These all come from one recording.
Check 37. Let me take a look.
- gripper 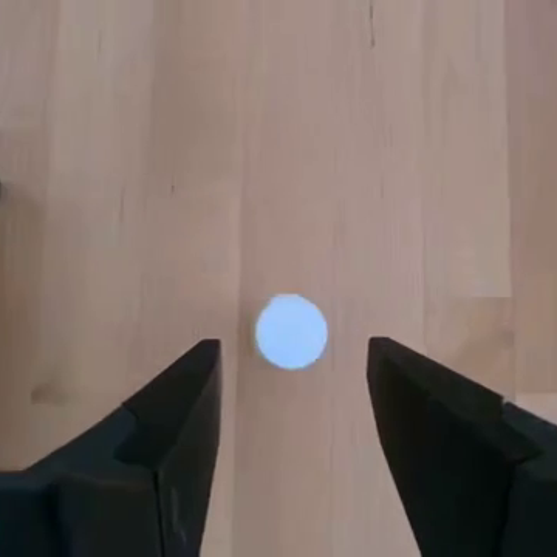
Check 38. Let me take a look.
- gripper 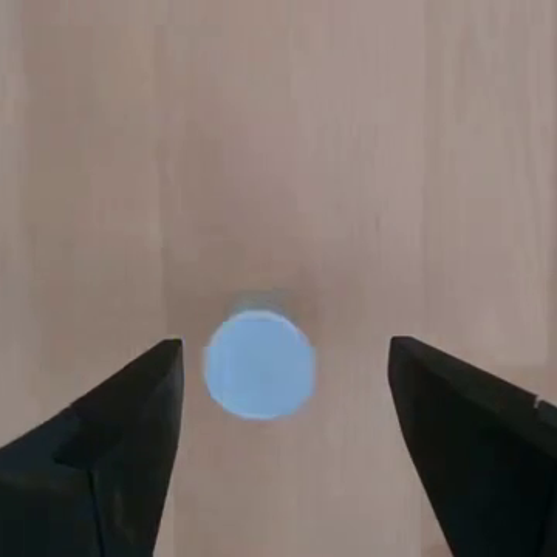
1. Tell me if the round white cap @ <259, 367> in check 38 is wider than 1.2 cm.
Yes
